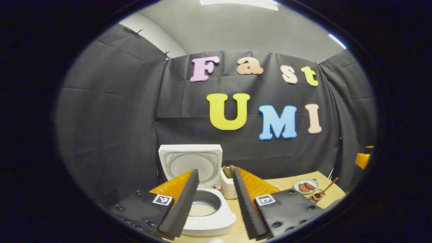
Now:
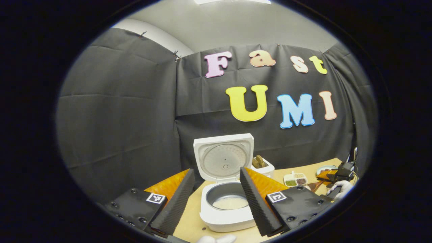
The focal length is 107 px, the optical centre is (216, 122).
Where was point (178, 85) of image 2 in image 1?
[162, 87]
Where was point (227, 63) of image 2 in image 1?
[213, 68]
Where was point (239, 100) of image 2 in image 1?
[219, 107]
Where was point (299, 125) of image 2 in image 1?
[279, 137]
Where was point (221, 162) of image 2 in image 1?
[187, 170]
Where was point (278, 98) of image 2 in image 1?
[260, 108]
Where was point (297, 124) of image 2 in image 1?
[277, 136]
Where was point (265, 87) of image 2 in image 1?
[247, 96]
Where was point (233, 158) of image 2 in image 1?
[200, 168]
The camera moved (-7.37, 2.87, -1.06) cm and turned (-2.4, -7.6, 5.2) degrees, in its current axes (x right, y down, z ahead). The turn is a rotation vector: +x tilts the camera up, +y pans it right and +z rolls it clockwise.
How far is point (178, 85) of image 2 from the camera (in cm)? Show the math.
Match in image 1: (162, 87)
Lens distortion: too large to triangulate
Depth ≈ 110.3 cm
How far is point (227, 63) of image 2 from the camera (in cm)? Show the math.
Match in image 1: (213, 68)
Lens distortion: too large to triangulate
Depth ≈ 97.3 cm
